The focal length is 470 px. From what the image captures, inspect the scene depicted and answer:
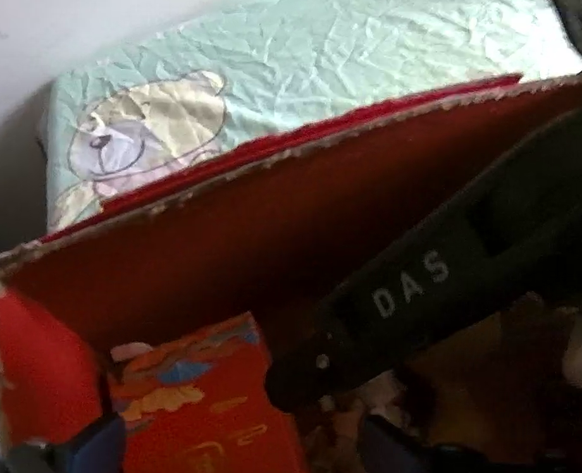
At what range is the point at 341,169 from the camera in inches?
7.17

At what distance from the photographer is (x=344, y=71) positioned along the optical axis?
1.284ft

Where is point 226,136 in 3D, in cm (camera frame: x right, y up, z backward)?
(-4.9, 7.8, -35.7)

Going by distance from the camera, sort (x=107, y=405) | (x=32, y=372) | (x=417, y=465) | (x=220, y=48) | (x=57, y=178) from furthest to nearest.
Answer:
(x=220, y=48)
(x=57, y=178)
(x=107, y=405)
(x=32, y=372)
(x=417, y=465)

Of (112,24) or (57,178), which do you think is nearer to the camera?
(57,178)

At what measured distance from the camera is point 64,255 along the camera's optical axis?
0.16 meters

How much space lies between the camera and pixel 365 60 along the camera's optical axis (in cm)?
39.9

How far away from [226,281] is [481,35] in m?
0.38

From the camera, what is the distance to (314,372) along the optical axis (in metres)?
0.14

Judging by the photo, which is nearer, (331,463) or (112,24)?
(331,463)

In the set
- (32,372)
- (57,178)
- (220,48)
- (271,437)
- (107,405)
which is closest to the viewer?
(32,372)

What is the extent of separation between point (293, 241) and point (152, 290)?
0.07 metres

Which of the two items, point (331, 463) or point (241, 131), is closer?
point (331, 463)

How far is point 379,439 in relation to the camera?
0.365ft

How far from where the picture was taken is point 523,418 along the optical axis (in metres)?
0.20

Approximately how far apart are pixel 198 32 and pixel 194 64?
6.4 centimetres

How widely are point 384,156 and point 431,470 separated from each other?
0.416ft

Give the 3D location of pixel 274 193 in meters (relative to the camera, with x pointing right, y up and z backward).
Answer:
(-0.006, 0.017, -0.179)

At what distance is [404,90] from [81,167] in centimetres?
27.2

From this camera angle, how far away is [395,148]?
0.18 m

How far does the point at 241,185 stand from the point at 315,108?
0.22m

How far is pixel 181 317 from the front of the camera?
0.739 ft

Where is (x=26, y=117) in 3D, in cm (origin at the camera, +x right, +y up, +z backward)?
(-30.2, 15.0, -47.7)
